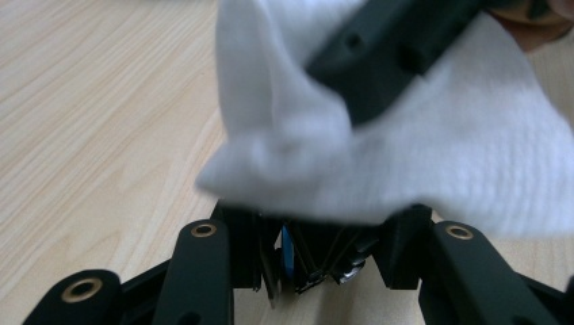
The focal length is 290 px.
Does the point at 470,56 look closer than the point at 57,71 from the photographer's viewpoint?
Yes

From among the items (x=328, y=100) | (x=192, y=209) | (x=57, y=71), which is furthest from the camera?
(x=57, y=71)

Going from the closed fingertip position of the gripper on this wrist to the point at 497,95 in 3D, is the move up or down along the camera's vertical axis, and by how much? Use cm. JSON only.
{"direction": "up", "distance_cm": 2.5}

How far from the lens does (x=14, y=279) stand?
4.89 inches

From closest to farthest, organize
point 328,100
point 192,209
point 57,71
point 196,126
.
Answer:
point 328,100
point 192,209
point 196,126
point 57,71

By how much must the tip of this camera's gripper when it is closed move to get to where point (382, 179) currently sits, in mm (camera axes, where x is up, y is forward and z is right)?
(3, -36, 16)

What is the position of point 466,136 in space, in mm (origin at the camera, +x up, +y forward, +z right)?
(7, 76, 46)

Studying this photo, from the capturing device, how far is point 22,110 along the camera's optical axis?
0.609 feet

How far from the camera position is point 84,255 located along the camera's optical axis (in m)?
0.13

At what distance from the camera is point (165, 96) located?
0.19 meters

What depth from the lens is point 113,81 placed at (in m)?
0.20

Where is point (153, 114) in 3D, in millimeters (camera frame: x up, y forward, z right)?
(29, 178, -81)

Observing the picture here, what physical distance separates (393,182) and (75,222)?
0.14m

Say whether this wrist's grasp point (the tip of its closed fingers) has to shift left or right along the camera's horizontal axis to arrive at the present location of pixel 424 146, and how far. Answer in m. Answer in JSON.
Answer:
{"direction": "right", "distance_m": 0.026}

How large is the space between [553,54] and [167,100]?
255 millimetres

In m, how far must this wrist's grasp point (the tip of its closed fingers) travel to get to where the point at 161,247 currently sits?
0.07

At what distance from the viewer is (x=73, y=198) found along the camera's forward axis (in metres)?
0.15

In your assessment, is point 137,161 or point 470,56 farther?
point 137,161

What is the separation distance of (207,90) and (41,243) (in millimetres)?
118

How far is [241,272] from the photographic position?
7.7 centimetres

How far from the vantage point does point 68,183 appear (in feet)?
0.50

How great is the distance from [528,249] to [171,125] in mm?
186

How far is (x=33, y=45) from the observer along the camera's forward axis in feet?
0.75

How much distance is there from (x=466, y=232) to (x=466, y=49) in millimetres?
45

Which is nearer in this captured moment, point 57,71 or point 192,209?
point 192,209

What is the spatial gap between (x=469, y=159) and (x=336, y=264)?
0.04 meters

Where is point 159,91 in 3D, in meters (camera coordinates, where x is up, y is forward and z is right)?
(0.046, 0.190, -0.083)
